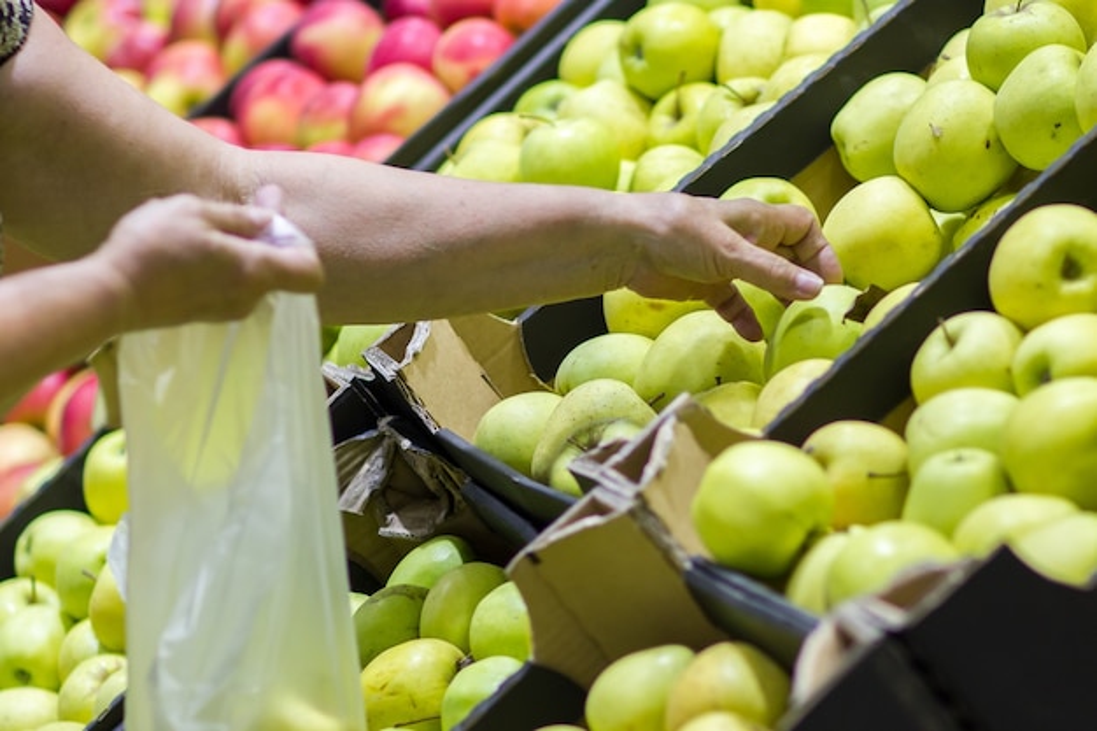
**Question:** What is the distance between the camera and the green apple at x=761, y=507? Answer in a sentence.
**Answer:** The green apple at x=761, y=507 has a depth from the camera of 1.30 m.

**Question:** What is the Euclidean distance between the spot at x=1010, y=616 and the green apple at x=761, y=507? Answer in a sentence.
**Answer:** The real-world distance between the spot at x=1010, y=616 and the green apple at x=761, y=507 is approximately 0.17 m.

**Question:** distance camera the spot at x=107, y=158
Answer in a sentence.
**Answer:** In this image, the depth of the spot at x=107, y=158 is roughly 1.59 m.

